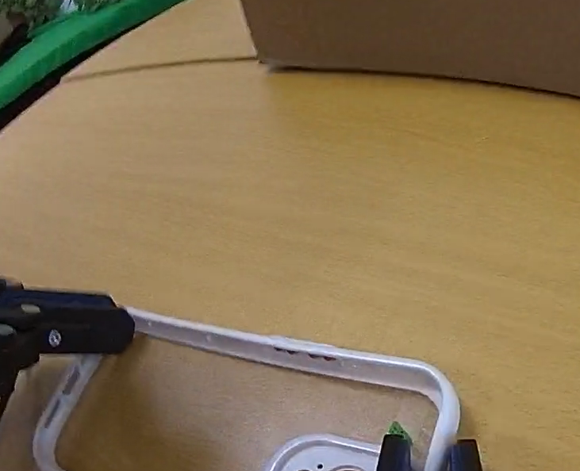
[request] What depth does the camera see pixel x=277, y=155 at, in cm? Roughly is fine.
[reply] 27 centimetres
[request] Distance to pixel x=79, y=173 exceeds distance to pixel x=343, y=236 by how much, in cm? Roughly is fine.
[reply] 14 centimetres
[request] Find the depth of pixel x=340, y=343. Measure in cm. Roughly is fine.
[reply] 16 centimetres
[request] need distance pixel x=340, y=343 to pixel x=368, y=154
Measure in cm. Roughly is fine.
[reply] 11 centimetres
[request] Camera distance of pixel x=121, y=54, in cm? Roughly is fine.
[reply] 60 centimetres
